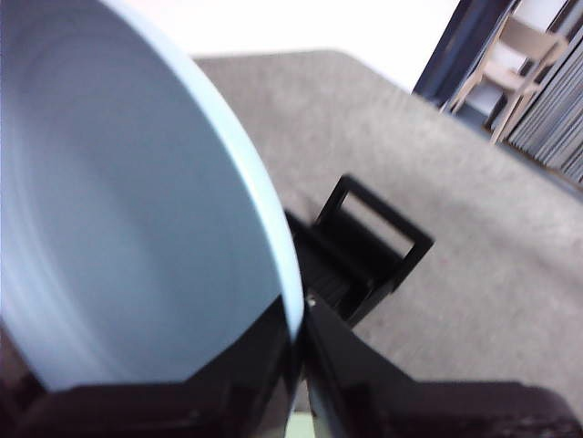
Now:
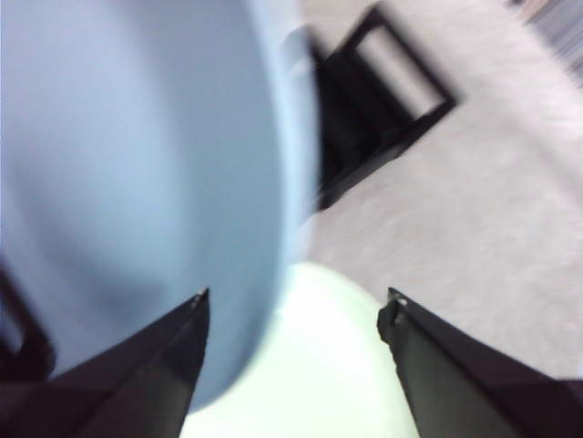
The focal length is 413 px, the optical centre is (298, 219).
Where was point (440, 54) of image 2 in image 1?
[420, 189]
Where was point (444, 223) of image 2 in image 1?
[450, 349]
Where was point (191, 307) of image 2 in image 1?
on the gripper
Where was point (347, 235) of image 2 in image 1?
hidden
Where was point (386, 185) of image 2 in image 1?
[387, 320]
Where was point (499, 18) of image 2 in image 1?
[471, 147]
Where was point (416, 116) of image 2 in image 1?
[403, 255]
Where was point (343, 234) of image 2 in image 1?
hidden
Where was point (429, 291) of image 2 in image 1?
hidden
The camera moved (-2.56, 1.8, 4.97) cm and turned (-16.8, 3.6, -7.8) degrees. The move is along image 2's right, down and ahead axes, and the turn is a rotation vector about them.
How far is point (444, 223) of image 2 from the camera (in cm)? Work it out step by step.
In image 1: (450, 349)
Lens distortion: small
Without the rotation = (450, 349) rotated by (16.8, -3.6, 7.8) degrees = (404, 239)
Shift in x = 404 − 444 = -40 px
Pixels from centre = 404 − 298 = 106 px
Depth = (focal length × move right − pixels from centre × move ahead) ÷ shift = (413 × (-2.56) − 106 × 4.97) ÷ (-40) = (-1057.28 − 526.82) ÷ (-40) = -1584.1 ÷ (-40) = 39.6 cm
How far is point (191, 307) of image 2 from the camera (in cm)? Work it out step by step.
In image 1: it moves with the camera, so can't triangulate
Depth by eye ≈ 11.5 cm
